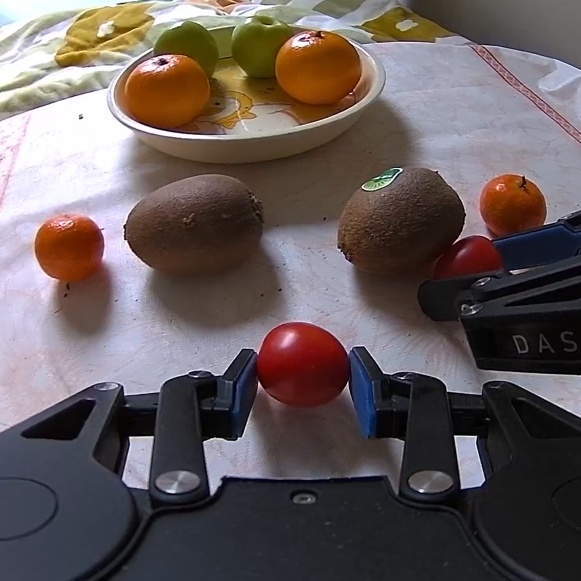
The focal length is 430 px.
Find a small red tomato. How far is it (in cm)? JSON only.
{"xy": [303, 365], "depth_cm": 13.6}
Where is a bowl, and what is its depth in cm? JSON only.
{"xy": [252, 121], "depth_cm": 28.6}
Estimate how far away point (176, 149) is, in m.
0.24
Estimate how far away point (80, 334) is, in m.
0.18
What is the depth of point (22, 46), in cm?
84.3
